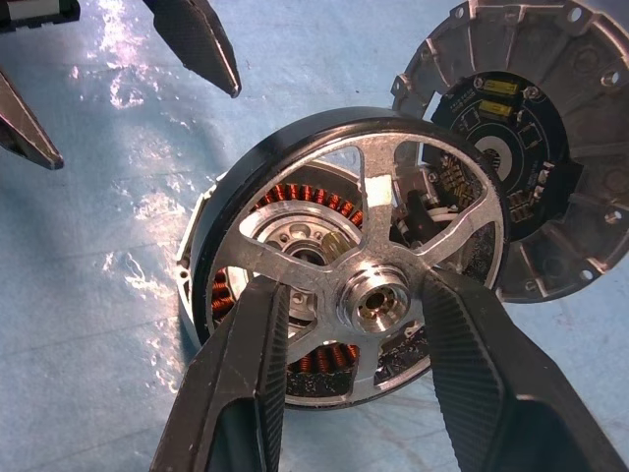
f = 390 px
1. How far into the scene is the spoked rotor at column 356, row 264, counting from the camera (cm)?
8.8 centimetres.
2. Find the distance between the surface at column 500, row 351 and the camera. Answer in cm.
6.4 centimetres.
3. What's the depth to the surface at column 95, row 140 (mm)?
185 millimetres.
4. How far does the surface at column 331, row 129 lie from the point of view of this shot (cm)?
7.8 centimetres.
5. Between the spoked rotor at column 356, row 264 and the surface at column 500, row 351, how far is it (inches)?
1.4 inches.
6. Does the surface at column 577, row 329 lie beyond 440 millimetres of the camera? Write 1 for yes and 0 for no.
0
